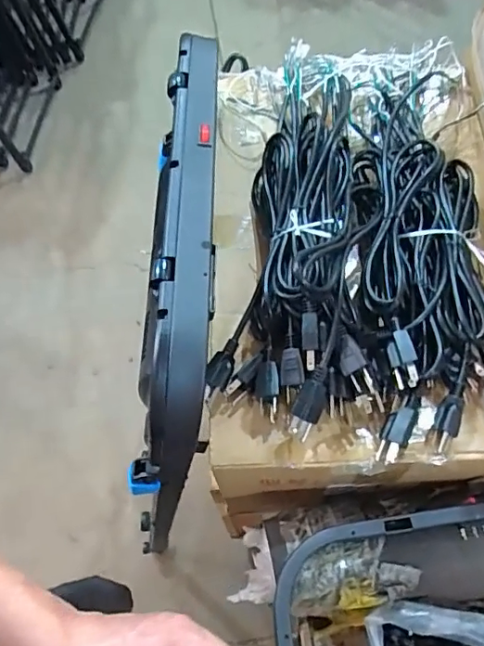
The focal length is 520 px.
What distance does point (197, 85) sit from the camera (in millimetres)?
546

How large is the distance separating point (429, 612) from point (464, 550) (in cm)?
7.7

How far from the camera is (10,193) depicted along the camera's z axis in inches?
74.05

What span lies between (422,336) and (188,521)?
3.232 feet

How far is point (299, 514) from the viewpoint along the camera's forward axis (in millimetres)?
533

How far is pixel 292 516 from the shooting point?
21.06 inches

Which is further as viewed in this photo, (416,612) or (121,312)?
(121,312)

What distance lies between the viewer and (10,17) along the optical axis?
2.105m

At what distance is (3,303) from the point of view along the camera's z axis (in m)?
1.722

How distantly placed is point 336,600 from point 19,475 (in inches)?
46.79

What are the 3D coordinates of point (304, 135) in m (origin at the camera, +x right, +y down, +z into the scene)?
(0.070, -0.209, 0.590)

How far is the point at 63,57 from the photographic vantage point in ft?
7.019

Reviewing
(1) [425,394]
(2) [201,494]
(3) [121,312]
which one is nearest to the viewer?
(1) [425,394]

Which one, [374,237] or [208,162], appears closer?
[208,162]

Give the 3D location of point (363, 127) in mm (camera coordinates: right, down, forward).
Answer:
(161, -256, 693)

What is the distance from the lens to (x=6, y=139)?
186.8 cm

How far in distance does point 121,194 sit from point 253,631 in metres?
1.347

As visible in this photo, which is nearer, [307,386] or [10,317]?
[307,386]

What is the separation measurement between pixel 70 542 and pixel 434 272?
1191 mm

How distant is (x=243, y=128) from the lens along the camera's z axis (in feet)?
2.217

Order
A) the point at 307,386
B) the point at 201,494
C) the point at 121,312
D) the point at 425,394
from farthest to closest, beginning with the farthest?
the point at 121,312
the point at 201,494
the point at 425,394
the point at 307,386

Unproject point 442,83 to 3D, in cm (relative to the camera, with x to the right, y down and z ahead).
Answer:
(25.9, -30.8, 67.8)

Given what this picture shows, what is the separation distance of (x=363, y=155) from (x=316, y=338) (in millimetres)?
281
